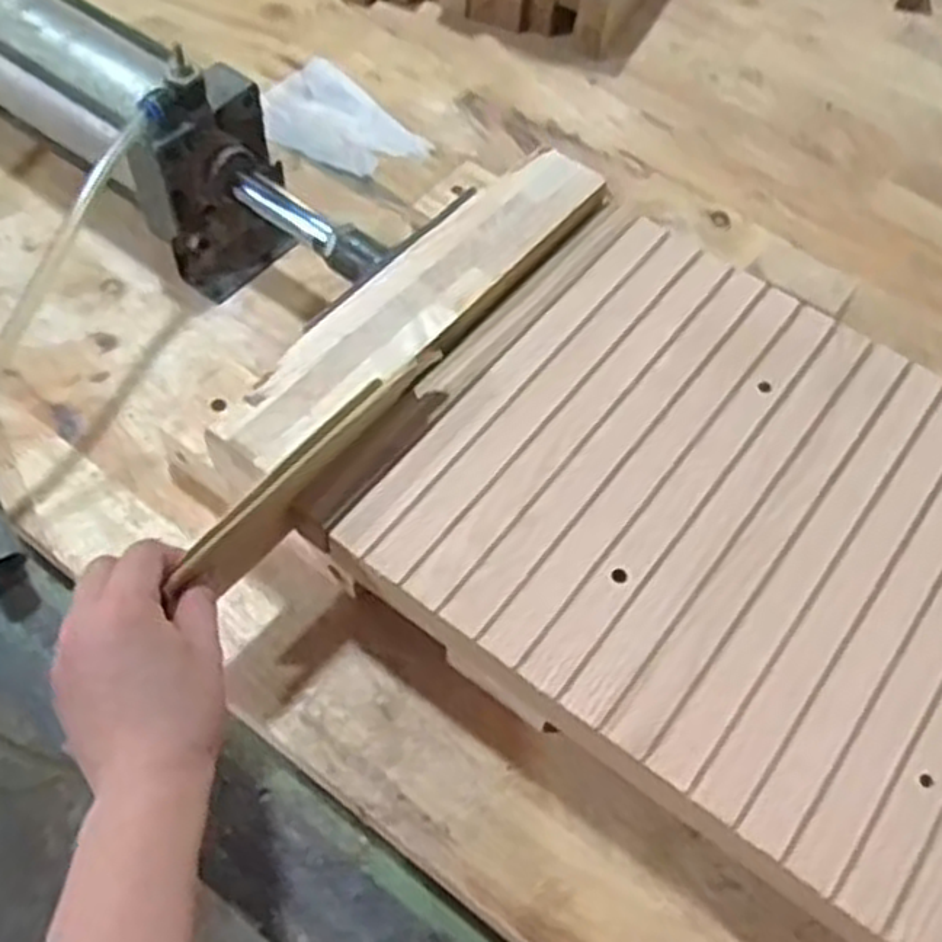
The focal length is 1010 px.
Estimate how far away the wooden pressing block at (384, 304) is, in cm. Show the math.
Endpoints: (217, 470), (584, 165)
Physical size: about 29.3 cm
Size in the image = sqrt((584 - 217)^2 + (470 - 165)^2) = 477 px
Distance from the camera = focal length * physical size / size in the image = 1010 * 29.3 / 477 = 62.0 cm
